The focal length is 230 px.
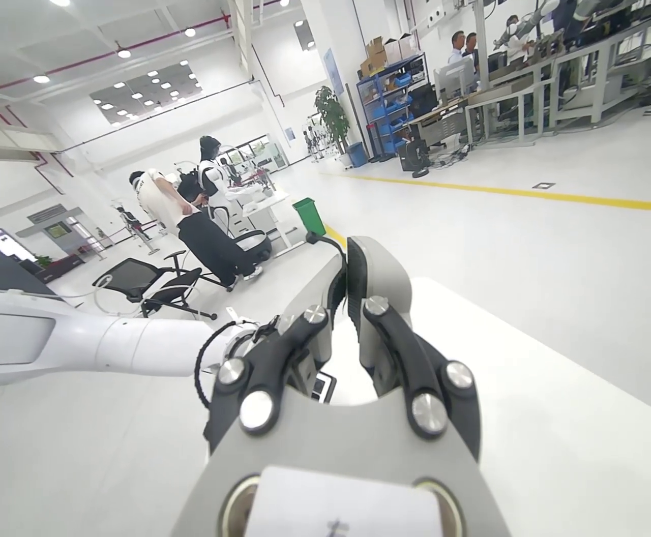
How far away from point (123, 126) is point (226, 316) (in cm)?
650.7

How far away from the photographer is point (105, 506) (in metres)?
1.074

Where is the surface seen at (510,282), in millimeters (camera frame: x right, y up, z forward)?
(972, -184, 1326)

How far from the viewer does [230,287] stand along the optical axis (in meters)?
2.513

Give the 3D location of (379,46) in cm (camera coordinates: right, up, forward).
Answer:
(59.1, 355.5, 392.7)

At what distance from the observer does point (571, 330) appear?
3.313ft

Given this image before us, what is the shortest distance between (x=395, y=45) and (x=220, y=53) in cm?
475.6

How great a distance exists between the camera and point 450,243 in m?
1.832

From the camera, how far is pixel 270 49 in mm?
5868

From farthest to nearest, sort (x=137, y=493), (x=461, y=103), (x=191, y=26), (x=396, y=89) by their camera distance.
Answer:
(x=191, y=26)
(x=396, y=89)
(x=461, y=103)
(x=137, y=493)

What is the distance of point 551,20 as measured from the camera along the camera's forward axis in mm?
2506

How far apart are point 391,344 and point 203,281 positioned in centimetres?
342.7

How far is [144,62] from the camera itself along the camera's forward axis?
5321mm

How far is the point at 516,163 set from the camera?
2573 millimetres

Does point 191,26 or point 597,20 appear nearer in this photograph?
point 597,20

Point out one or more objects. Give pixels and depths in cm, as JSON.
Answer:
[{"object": "table", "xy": [509, 346], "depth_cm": 39.4}]

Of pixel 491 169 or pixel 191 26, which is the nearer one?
pixel 491 169

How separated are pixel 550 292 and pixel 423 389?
156.3 cm
